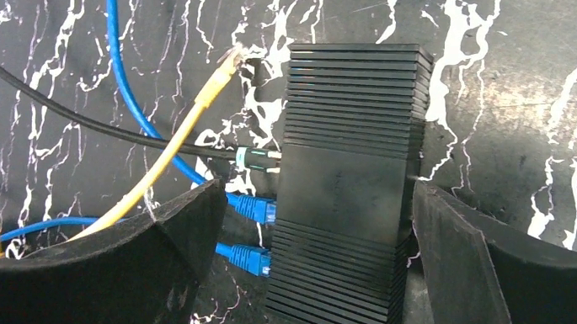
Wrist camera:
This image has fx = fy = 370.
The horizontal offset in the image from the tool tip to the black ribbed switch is 0.019 metres to the right.
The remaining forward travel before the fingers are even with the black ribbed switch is 0.046 metres.
